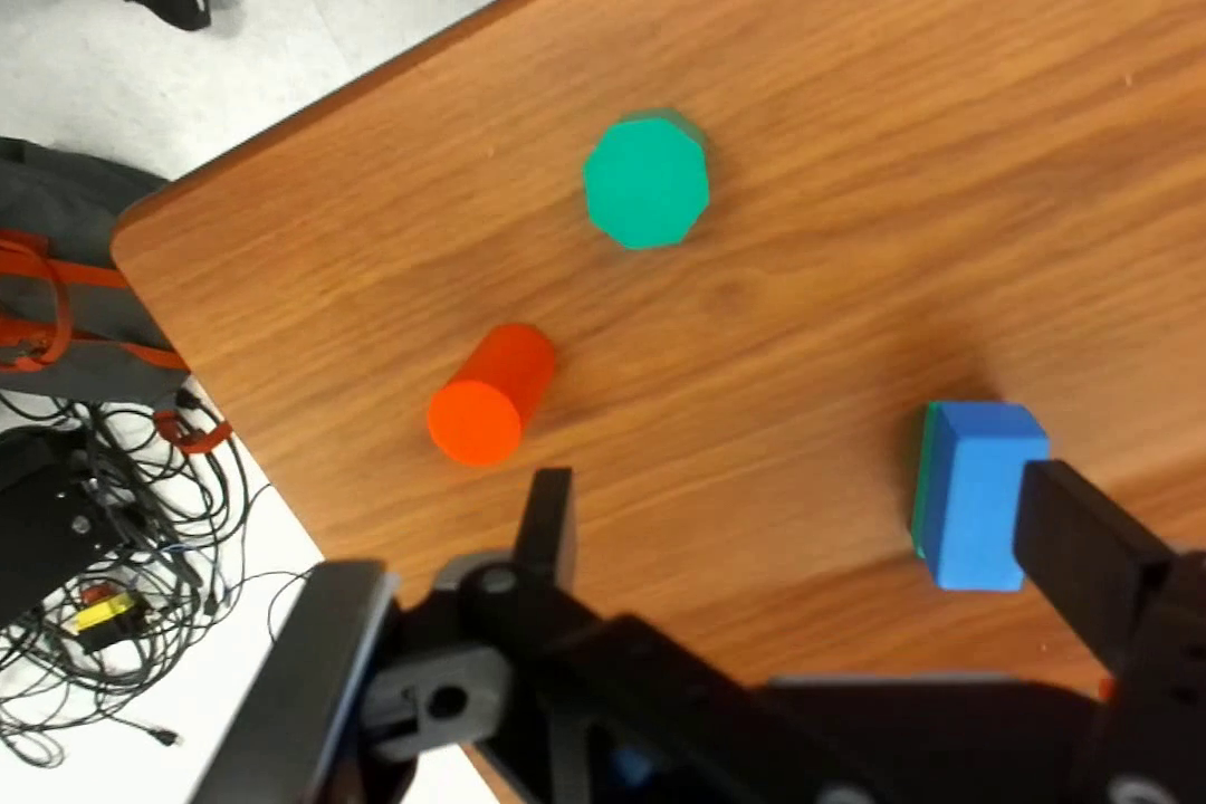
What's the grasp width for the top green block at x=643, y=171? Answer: 1.5 in
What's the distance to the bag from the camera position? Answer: 35.8 in
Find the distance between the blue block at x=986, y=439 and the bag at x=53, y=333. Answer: 40.0 in
